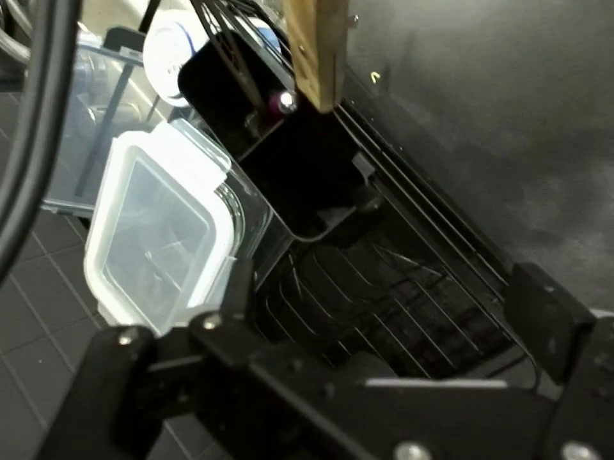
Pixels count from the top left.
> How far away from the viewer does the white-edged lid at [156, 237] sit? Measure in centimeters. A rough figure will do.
39 centimeters
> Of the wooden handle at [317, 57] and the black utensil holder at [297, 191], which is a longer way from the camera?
The black utensil holder
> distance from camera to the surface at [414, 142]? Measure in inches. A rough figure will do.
17 inches
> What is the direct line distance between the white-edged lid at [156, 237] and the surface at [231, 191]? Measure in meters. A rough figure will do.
0.10 meters
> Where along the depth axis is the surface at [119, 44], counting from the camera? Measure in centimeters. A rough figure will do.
40 centimeters
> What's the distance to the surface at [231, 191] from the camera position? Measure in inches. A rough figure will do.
13 inches
